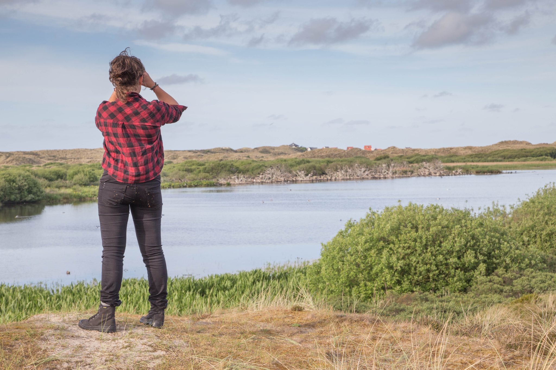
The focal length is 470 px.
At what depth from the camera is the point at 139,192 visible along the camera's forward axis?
322 centimetres

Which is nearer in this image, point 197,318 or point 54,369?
point 54,369

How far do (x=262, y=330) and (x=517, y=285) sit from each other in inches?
161

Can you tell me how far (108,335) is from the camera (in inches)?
125

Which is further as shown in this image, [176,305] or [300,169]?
[300,169]

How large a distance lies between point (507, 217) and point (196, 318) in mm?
9154

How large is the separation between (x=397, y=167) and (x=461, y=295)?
49571 millimetres

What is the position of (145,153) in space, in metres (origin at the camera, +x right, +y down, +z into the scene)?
(-0.92, -0.22, 3.24)

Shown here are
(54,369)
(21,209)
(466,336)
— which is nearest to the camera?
(54,369)

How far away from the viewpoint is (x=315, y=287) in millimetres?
7078

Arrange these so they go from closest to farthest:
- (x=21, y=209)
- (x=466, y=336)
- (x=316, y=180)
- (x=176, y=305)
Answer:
1. (x=466, y=336)
2. (x=176, y=305)
3. (x=21, y=209)
4. (x=316, y=180)

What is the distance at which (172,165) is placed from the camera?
5809 cm

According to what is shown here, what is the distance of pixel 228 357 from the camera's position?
2955 millimetres

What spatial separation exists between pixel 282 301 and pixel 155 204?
10.5 ft

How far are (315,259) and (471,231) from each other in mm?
5509

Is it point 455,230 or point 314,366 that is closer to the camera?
point 314,366

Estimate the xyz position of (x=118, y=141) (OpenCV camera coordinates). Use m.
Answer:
(-1.10, -0.30, 3.21)

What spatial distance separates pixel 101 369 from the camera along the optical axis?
106 inches

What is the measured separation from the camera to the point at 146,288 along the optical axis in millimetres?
7742

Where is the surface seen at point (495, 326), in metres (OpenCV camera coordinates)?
(2.00, 1.30, 4.28)

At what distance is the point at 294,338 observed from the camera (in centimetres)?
363

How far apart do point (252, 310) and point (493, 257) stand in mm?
3764

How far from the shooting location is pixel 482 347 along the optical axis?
352 centimetres
